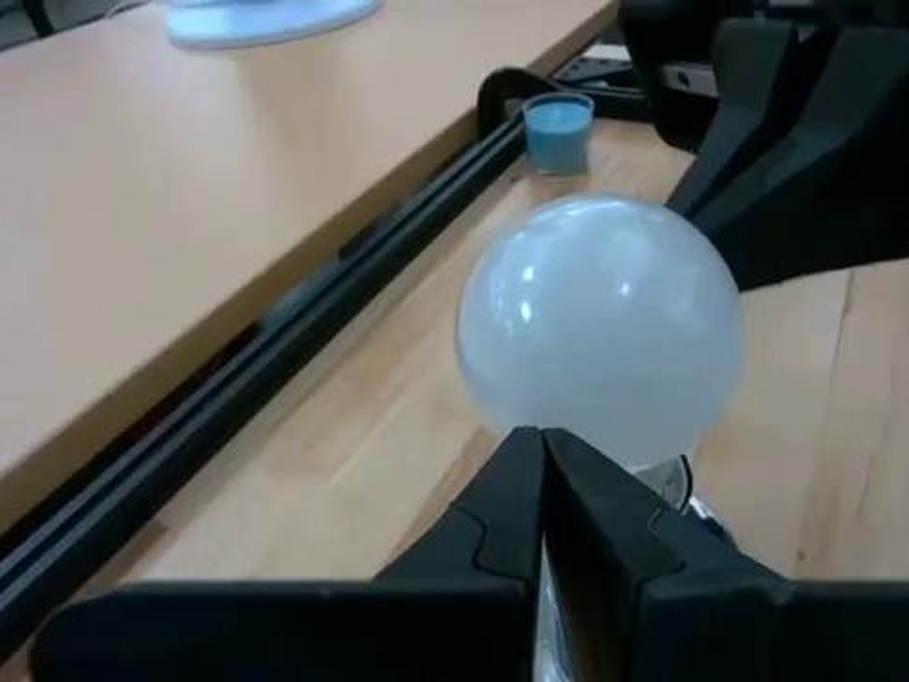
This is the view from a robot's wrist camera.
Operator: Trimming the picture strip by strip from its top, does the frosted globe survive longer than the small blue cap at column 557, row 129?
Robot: yes
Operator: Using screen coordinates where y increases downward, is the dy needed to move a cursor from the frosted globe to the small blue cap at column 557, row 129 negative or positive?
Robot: negative
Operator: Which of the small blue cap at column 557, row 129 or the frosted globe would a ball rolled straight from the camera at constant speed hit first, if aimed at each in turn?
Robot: the frosted globe
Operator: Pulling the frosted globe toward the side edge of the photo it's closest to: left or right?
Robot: right
